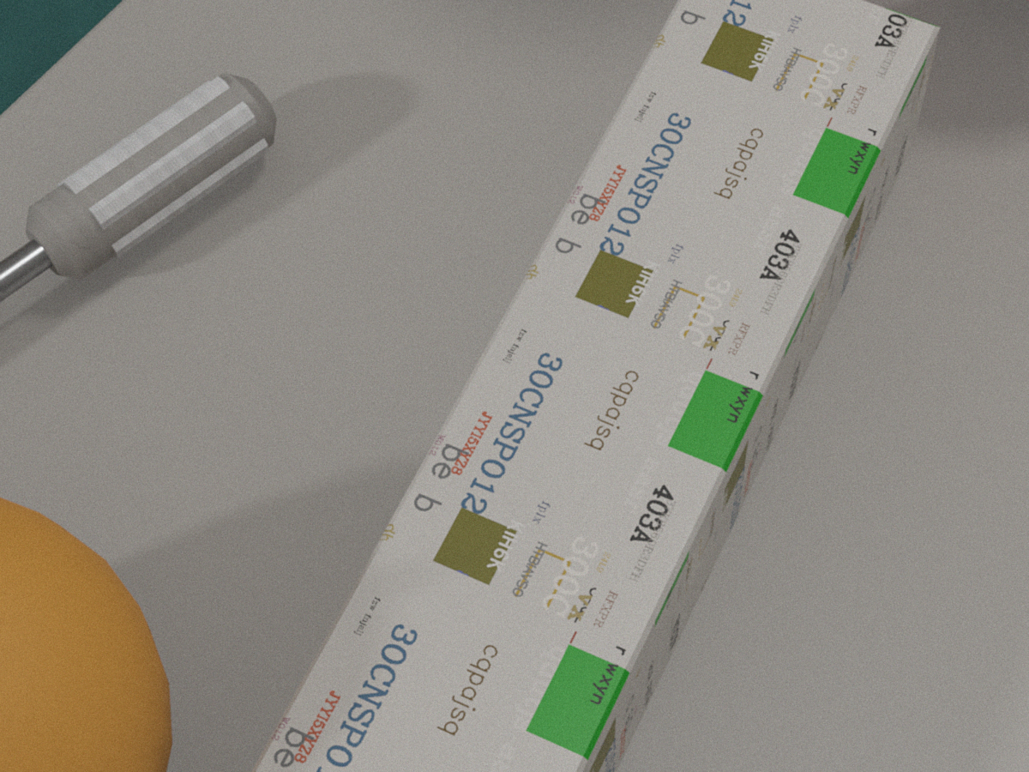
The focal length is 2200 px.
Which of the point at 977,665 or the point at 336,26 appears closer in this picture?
the point at 977,665

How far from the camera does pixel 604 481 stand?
0.343 m

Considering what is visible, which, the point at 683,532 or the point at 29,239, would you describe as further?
the point at 29,239

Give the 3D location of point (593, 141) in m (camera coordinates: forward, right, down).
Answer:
(0.419, 0.015, -0.046)

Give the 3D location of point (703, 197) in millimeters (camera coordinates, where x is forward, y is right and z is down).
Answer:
(367, 32, -31)

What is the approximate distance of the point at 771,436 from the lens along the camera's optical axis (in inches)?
15.02

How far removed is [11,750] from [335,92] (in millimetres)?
169

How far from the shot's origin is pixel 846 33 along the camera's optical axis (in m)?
0.383

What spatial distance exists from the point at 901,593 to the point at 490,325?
8.8cm

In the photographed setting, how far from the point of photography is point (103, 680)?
1.023 feet

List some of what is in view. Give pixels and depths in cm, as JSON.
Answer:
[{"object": "screwdriver", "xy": [143, 182], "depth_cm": 39.8}]

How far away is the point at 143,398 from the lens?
39.5cm

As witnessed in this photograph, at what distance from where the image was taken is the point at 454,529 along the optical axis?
0.340 meters

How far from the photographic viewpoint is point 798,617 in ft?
1.220

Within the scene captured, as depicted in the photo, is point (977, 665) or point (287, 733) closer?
point (287, 733)

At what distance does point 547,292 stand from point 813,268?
1.72 inches

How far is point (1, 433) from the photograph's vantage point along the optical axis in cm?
39.2

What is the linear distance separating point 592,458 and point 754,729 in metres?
0.056
